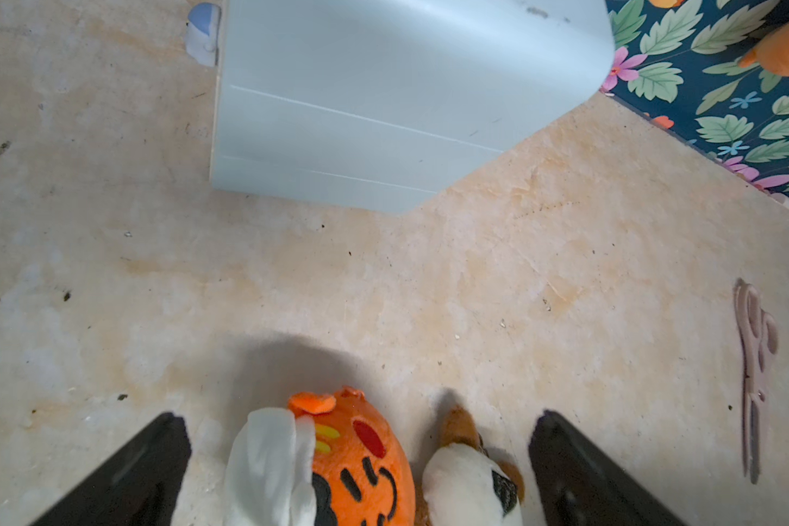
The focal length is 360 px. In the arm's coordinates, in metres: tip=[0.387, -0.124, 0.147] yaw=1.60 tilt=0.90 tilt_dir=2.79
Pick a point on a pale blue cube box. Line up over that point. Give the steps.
Pale blue cube box: pixel (396, 54)
Spot straight below the gripper: (269, 394)
Offset right in the image ≈ 0.003 m
Offset up in the image ≈ 0.101 m
Image right, in the arm's axes = (cos(yaw), sin(yaw)) = (cos(1.60), sin(1.60)) = (-0.029, 1.000)
Image up, in the arm's axes = (-sin(yaw), cos(yaw)) = (-1.000, -0.029)
Move = offset right · image right + offset up · image up = 0.003 · (-0.029, 1.000) + 0.101 · (-1.000, -0.029) = (-0.101, 0.000) m
New position = tip + move = (0.387, -0.124) + (-0.101, 0.000) = (0.286, -0.124) m
Length of the move = √((-0.101)² + 0.000²) = 0.101 m
Lined up already (within 0.02 m)? 0.101 ≥ 0.02, so no
